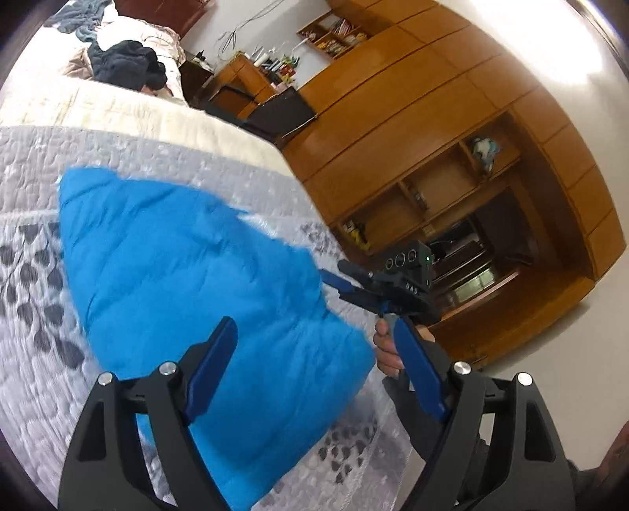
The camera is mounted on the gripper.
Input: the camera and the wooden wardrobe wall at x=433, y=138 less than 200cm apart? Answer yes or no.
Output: yes
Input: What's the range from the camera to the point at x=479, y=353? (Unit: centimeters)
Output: 113
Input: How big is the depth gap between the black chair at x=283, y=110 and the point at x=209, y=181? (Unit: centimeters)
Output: 126
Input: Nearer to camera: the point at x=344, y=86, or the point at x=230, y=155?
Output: point at x=230, y=155
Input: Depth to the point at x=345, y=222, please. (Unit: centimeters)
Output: 163
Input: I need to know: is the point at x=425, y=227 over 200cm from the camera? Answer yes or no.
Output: no
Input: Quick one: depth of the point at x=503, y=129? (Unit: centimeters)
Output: 110
